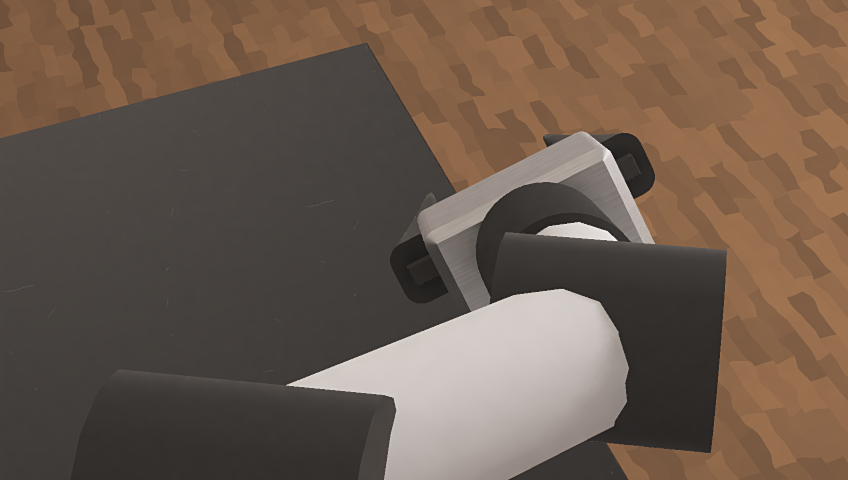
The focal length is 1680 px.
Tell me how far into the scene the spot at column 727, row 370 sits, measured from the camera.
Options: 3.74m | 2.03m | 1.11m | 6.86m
2.03m
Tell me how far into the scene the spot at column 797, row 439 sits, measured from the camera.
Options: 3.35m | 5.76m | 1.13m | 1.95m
1.95m
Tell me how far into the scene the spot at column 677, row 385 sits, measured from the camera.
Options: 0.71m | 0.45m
0.45m
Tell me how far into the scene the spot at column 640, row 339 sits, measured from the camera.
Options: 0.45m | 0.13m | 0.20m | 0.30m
0.45m
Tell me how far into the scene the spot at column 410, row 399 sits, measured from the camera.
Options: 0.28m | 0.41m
0.41m
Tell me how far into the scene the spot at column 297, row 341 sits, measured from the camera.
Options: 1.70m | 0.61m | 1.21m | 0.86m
1.21m
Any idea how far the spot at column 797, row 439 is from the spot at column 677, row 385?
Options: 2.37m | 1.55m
1.55m
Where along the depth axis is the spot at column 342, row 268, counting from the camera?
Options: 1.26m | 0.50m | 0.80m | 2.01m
1.26m
